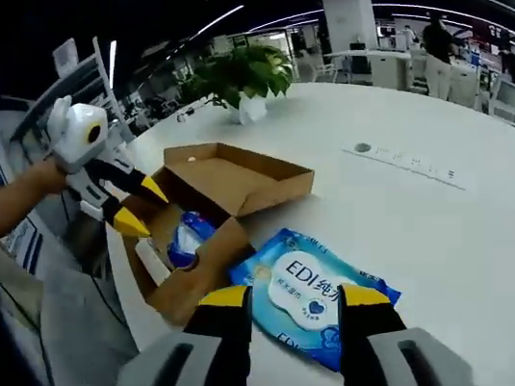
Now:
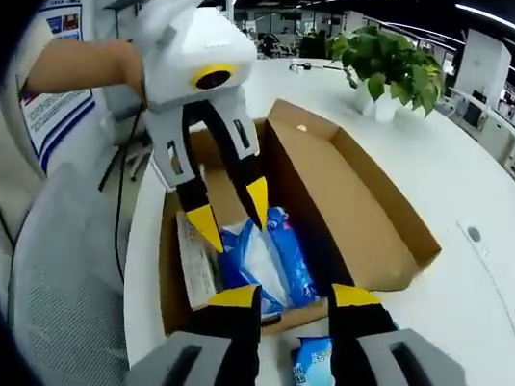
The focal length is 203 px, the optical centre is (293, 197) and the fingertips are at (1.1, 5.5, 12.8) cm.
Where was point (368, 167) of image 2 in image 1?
[243, 155]
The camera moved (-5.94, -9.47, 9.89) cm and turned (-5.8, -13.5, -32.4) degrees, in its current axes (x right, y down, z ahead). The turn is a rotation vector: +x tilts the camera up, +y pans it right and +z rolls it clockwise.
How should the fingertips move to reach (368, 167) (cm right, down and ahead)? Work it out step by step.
Same point in image 1: (243, 155)
Lens distortion: too large to triangulate
Depth ≈ 32.1 cm
Right of the camera ≈ 12.5 cm
Down from the camera ≈ -5.2 cm
From the fingertips = (right, down, depth) - fingertips = (12.5, -5.2, 32.1) - (1.1, 5.5, 12.8) = (11.4, -10.7, 19.3) cm
Between the fingers? no
